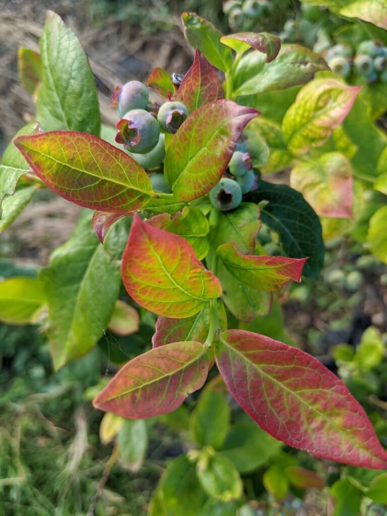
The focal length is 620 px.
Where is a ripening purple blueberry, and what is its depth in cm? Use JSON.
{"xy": [137, 131], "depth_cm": 18.5}
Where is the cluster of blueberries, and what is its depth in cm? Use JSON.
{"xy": [151, 142], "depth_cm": 19.0}
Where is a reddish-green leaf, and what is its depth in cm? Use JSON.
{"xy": [87, 170], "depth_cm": 17.8}
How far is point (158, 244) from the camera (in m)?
0.163
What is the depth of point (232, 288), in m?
0.223
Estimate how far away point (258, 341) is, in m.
0.181
